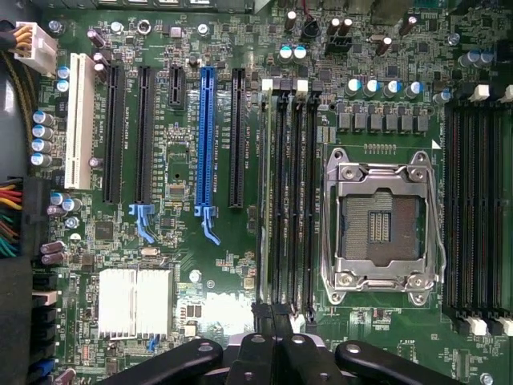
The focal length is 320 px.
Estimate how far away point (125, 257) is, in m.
0.209
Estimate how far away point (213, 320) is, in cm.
20.7
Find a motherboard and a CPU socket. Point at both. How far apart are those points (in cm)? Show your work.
Motherboard: pixel (305, 156), depth ≈ 21.0 cm
CPU socket: pixel (381, 240), depth ≈ 20.8 cm
Difference in the image plane ≈ 7.5 cm
Depth difference = 21.0 - 20.8 = 0.2 cm
Total distance = √(difference in the image plane² + depth difference²) = √(7.5² + 0.2²) = 7.5 cm
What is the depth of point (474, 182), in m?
0.211
